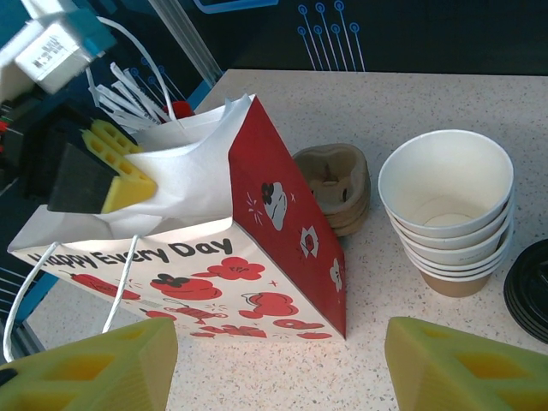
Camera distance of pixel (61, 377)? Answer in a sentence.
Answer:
The z-distance from the camera to pixel (61, 377) is 6.6 cm.
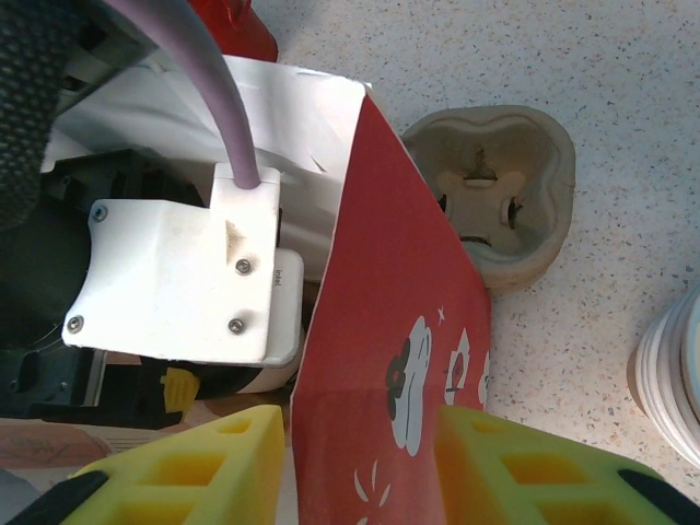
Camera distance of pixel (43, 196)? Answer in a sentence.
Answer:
The z-distance from the camera to pixel (43, 196) is 14.6 cm.
